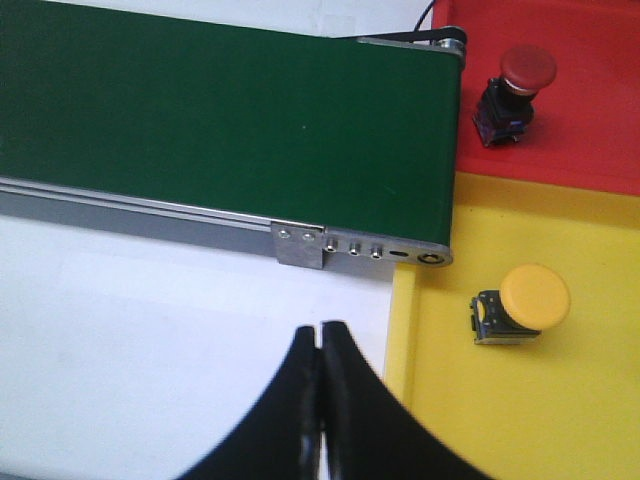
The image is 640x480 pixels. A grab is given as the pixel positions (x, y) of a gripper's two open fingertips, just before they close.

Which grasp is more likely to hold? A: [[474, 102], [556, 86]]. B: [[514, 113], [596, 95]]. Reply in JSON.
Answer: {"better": "A", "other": "finger_hits_object"}

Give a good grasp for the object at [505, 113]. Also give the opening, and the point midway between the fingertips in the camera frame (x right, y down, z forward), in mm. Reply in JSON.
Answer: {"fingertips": [[475, 76], [552, 110]], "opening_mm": 61, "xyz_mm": [146, -100, 367]}

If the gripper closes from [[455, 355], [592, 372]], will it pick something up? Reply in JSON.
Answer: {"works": false, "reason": "slips"}

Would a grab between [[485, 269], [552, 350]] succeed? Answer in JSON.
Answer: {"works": true}

